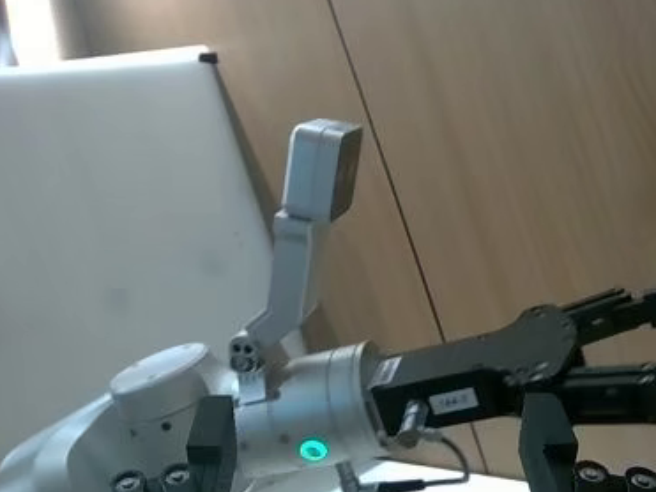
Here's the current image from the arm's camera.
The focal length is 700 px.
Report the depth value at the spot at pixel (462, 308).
around 76.3 centimetres

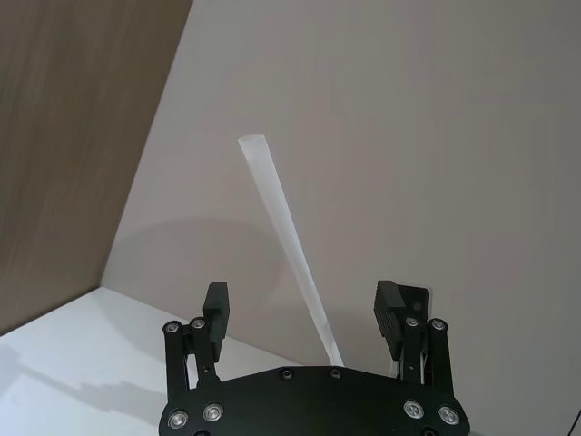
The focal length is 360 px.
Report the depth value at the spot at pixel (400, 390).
around 11.9 centimetres

